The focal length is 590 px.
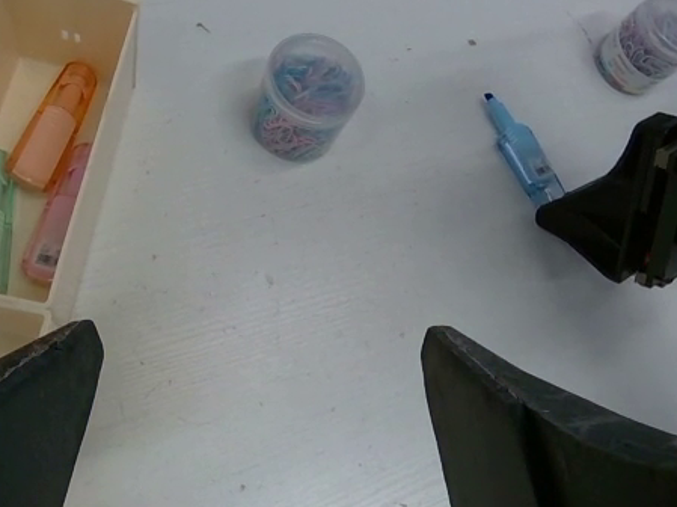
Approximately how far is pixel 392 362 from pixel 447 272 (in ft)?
0.241

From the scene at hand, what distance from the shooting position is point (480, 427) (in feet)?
0.360

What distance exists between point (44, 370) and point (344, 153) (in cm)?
30.7

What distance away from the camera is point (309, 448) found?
0.332 metres

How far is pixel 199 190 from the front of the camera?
0.357m

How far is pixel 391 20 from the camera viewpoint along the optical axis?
17.59 inches

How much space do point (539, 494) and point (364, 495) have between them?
10.62 inches

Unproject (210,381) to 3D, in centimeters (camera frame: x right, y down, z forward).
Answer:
(-7.2, 7.1, 32.5)

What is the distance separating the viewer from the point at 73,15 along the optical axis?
306mm

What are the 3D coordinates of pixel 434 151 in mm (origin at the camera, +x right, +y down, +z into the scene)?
(66, -71, 424)

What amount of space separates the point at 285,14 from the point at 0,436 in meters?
0.380

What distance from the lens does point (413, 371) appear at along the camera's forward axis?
0.368 metres

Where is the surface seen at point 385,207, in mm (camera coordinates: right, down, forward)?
(30, -30, 396)

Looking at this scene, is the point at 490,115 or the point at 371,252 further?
the point at 490,115

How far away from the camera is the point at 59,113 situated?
1.055 ft

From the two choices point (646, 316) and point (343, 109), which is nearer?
point (343, 109)

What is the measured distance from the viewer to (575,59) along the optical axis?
49.7 cm

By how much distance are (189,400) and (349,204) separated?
0.523 feet

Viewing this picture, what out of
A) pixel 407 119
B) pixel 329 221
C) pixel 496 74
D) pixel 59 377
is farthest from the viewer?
pixel 496 74

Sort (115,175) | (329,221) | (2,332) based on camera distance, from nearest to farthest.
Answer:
1. (2,332)
2. (115,175)
3. (329,221)

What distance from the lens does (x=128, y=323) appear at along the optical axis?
12.55 inches

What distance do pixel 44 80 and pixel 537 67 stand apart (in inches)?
14.21

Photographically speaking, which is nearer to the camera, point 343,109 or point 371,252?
point 343,109
